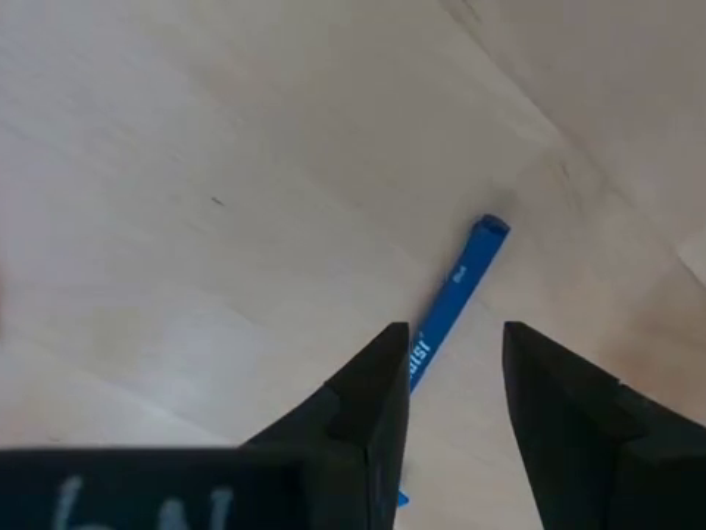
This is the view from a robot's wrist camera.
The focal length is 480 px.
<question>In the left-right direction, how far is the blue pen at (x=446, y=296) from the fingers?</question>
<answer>left: 0.4 centimetres</answer>
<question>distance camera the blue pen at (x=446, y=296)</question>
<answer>13.0 centimetres</answer>
